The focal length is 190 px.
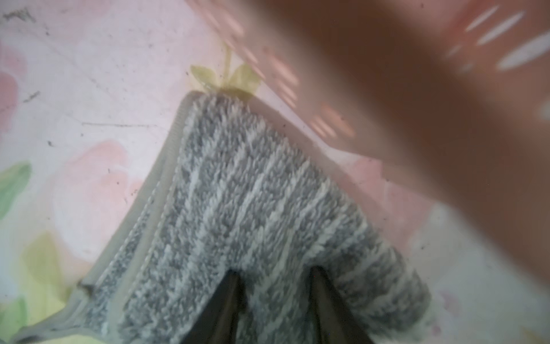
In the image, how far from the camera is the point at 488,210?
8.9cm

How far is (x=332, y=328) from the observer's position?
5.9 cm

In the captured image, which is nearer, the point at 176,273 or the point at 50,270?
the point at 176,273

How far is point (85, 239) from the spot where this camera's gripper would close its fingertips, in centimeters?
10.7

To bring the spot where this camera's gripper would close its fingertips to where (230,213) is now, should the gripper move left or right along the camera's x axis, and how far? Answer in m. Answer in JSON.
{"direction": "left", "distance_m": 0.019}

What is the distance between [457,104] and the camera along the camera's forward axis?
85 millimetres

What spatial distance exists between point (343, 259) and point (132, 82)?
0.127m

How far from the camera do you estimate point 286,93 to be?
90mm

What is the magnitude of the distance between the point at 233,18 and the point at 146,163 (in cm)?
7.9

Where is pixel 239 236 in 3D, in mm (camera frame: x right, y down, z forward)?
(-14, 28, 84)

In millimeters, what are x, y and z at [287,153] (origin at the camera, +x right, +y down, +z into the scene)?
(7, -6, 84)

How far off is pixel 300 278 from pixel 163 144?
0.090 meters

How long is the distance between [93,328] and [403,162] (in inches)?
6.91

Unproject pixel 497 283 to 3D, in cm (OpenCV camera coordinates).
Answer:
(10.8, 5.2, 9.2)

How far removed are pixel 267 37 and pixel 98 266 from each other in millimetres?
140

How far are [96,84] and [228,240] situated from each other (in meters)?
0.101

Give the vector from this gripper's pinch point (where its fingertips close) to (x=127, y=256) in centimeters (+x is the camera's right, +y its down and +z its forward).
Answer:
(-7.4, -0.9, 0.2)

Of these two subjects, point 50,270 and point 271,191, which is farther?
point 50,270

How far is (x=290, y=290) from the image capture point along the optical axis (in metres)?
0.082

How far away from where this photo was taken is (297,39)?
87 millimetres

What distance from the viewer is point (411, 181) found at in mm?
90

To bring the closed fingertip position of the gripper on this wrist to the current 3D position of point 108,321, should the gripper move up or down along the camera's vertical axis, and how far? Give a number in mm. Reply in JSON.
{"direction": "down", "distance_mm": 22}

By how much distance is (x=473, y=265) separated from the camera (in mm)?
92

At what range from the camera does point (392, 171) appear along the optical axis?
9.0cm

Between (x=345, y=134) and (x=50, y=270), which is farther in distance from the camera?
(x=50, y=270)
